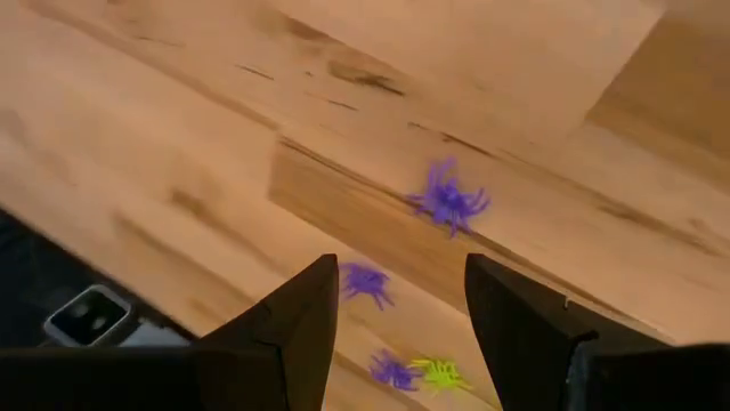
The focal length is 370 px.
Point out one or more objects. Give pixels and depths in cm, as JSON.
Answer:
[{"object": "purple trinket", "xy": [447, 201], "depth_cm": 14.8}]

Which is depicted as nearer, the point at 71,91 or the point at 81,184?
the point at 71,91

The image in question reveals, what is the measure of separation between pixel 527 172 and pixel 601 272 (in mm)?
48

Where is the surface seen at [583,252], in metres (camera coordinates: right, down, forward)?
(0.077, 0.018, 0.135)

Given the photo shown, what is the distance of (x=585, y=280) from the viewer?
140 millimetres

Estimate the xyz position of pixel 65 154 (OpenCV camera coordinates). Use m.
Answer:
(-0.212, -0.035, 0.253)

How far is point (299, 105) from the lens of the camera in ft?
0.506

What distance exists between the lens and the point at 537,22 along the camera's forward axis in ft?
0.347

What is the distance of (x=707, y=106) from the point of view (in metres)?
0.100

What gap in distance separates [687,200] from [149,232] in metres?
0.292

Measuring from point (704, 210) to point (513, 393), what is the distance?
0.088 meters

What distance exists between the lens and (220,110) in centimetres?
17.3

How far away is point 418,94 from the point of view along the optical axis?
0.131 metres

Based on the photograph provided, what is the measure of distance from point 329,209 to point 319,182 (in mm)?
15

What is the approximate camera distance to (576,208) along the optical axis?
0.128 m

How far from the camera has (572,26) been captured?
10.3 centimetres

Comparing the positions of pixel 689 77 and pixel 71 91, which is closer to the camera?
pixel 689 77

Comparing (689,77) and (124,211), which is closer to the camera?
(689,77)
